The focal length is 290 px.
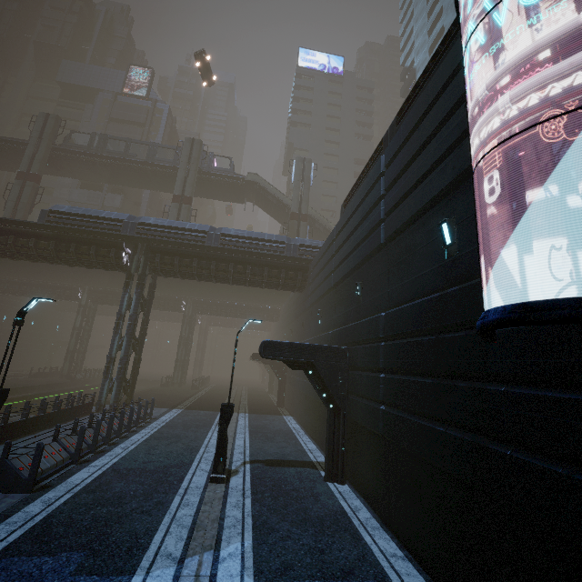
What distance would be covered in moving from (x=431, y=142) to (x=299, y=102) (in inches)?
2425

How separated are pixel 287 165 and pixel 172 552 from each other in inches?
2553

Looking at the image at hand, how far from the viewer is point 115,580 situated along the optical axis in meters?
5.31

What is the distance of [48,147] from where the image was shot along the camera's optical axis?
33.2 m

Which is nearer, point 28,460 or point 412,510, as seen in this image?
point 412,510

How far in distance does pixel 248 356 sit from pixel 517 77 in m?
77.3

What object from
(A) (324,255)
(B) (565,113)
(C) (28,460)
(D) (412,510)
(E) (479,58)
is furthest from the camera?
(A) (324,255)

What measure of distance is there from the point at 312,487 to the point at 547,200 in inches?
413

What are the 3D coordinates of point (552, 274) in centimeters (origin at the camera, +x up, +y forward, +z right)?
(24, 407, 366)

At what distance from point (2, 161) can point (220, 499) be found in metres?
50.4

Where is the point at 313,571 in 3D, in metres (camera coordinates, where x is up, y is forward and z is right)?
(-5.77, 5.98, 0.46)

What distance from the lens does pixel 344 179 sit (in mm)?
55438

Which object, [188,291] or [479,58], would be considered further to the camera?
[188,291]

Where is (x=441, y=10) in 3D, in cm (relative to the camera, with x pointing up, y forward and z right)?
(3410, 3538, 1830)

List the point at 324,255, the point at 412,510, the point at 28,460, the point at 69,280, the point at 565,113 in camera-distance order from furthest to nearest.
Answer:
the point at 69,280, the point at 324,255, the point at 28,460, the point at 412,510, the point at 565,113

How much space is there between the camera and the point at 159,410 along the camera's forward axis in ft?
70.8

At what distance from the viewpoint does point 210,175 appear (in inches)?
1487

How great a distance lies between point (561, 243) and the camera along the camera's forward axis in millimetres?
4211

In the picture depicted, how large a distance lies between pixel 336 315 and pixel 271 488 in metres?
8.11

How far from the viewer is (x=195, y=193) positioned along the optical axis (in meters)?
40.8

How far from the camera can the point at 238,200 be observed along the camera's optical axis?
1640 inches

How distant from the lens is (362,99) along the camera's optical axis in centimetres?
6116

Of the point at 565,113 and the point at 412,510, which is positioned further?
the point at 412,510
